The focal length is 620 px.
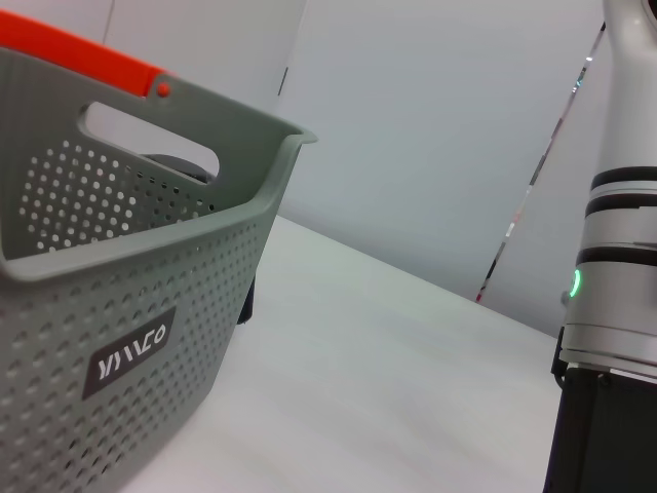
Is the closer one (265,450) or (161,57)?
(265,450)

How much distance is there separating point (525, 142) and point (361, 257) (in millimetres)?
268

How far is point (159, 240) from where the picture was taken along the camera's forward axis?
0.760 feet

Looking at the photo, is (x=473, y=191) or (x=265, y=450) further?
(x=473, y=191)

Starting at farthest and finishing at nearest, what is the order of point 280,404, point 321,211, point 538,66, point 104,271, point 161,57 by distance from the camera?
point 321,211, point 538,66, point 161,57, point 280,404, point 104,271

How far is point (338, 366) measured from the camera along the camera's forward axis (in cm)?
53.5

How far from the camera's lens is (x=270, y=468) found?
0.379m

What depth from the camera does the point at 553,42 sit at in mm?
813

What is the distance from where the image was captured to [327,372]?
1.693 ft

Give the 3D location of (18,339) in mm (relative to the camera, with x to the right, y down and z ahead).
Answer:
(-91, 27, 189)

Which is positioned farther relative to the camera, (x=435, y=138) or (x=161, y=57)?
(x=435, y=138)

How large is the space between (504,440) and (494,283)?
403mm

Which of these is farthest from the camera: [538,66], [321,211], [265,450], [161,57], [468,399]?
[321,211]

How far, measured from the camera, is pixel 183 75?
71.1 cm

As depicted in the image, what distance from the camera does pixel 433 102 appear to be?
873mm

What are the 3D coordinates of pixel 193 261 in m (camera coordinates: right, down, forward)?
(-0.057, 0.005, 0.280)

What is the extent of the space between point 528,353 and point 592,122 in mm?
316

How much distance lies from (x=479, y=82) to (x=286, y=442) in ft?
2.005

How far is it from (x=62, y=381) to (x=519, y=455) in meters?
0.393

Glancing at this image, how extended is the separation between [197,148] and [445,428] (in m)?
0.475

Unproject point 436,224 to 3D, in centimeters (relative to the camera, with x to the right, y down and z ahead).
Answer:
(16.6, -3.8, 90.2)

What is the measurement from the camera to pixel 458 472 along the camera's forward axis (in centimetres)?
44.7

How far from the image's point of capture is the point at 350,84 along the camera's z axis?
0.905 metres
